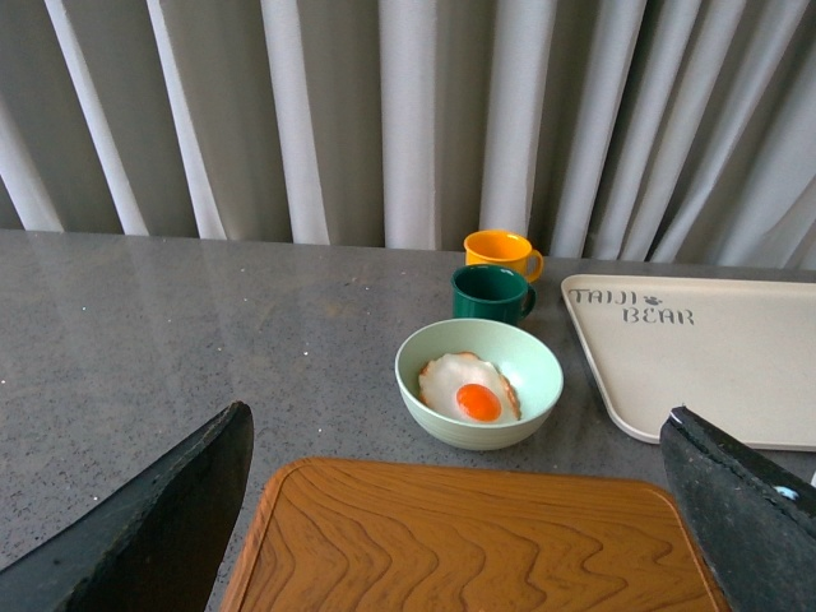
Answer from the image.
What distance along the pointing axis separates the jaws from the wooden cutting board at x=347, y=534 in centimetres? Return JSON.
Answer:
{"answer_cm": 12.8}
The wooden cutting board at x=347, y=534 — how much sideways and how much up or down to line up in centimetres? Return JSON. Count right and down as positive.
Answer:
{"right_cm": -4.6, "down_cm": 21.0}
